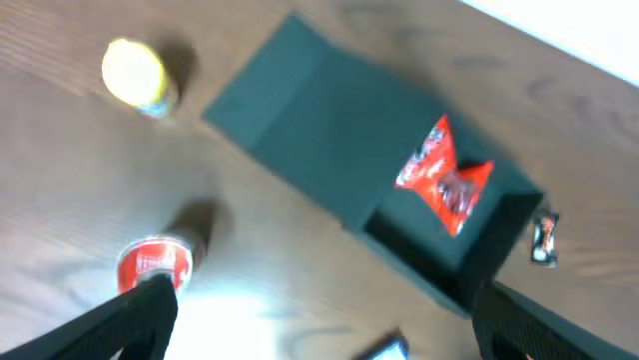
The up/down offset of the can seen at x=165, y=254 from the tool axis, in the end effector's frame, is 14.1 centimeters down.
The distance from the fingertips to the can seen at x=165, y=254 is 28.6 centimeters.
